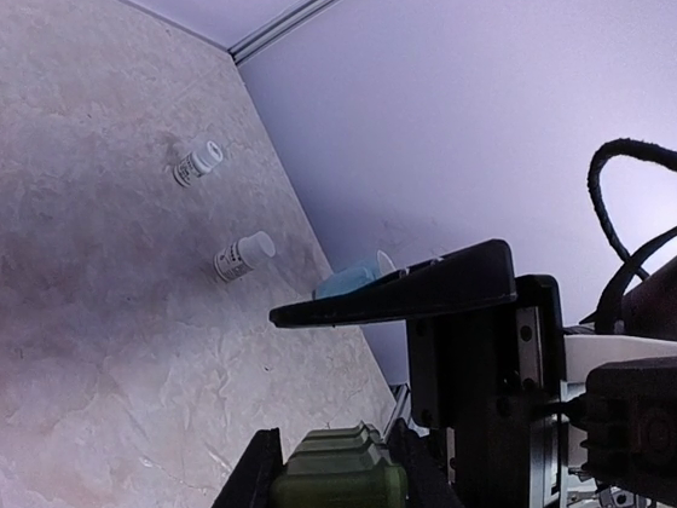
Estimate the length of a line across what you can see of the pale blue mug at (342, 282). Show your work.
Actual size ≈ 11.9 cm
Edge pixels: (313, 297), (389, 259)
Size in pixels = sqrt((389 - 313)^2 + (297 - 259)^2) = 85 px
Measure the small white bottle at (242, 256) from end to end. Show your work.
Actual size ≈ 6.6 cm
Edge pixels: (216, 271), (271, 240)
Size in pixels = sqrt((271 - 216)^2 + (271 - 240)^2) = 63 px
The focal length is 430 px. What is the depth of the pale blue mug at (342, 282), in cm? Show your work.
Distance = focal length * actual size / size in pixels = 430 * 11.9 / 85 = 60.2 cm
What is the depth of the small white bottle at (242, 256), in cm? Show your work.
Distance = focal length * actual size / size in pixels = 430 * 6.6 / 63 = 45.0 cm
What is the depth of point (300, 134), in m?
0.79
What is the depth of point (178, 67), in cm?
54.0
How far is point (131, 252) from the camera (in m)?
0.33
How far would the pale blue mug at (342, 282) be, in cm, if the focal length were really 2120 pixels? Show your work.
Distance = focal length * actual size / size in pixels = 2120 * 11.9 / 85 = 296.8 cm
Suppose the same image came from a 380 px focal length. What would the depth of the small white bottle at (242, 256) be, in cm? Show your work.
Distance = focal length * actual size / size in pixels = 380 * 6.6 / 63 = 39.8 cm
